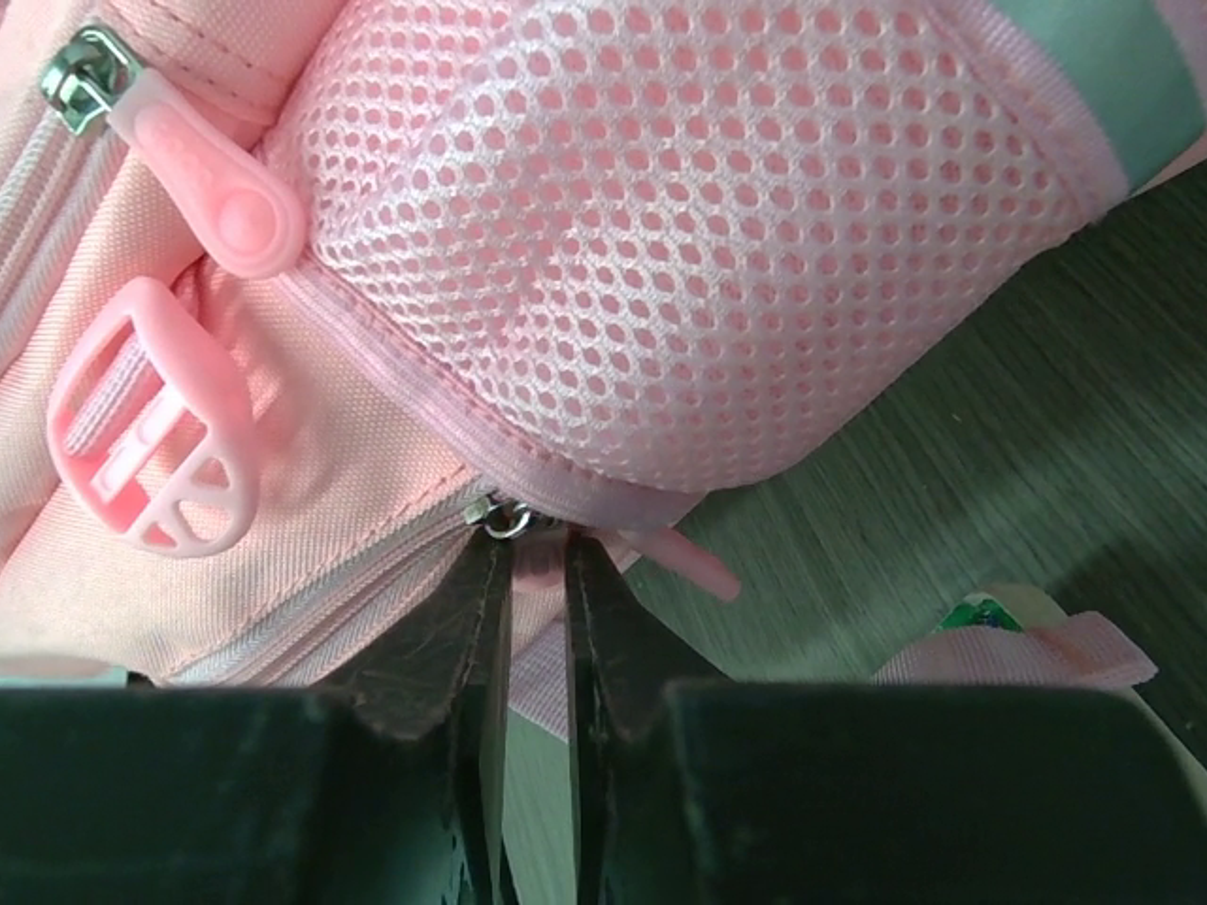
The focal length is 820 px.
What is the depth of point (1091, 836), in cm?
3.1
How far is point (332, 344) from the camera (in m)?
0.11
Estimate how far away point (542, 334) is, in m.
0.10
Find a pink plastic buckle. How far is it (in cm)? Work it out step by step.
Position in the image: (202, 391)
Edge pixels: (77, 345), (247, 529)
Size in pixels = √((247 − 77)² + (529 − 345)²) = 251 px
Actual size ≈ 3.7 cm
Distance from the camera = focal length × actual size ÷ size in pixels = 820 × 3.7 ÷ 251 = 12.1 cm
